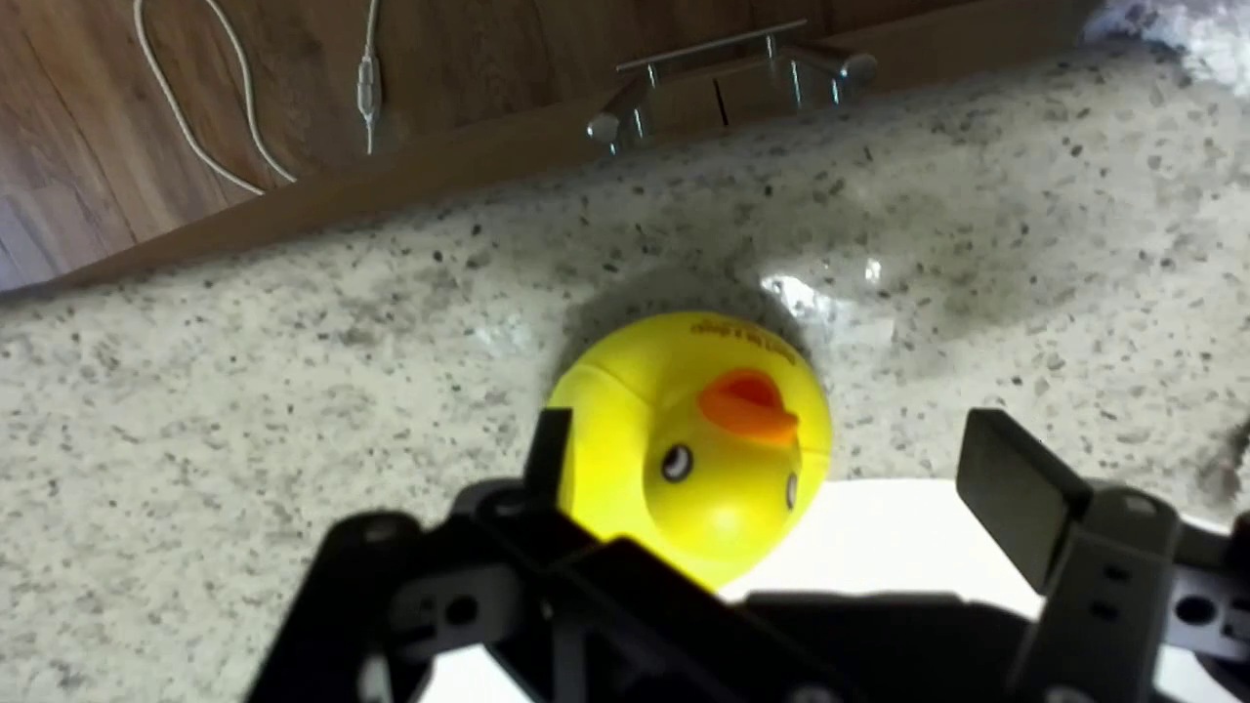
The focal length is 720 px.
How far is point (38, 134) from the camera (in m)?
1.081
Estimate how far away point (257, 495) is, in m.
0.223
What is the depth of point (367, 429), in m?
0.209
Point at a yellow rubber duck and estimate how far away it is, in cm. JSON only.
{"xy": [696, 462], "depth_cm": 14.7}
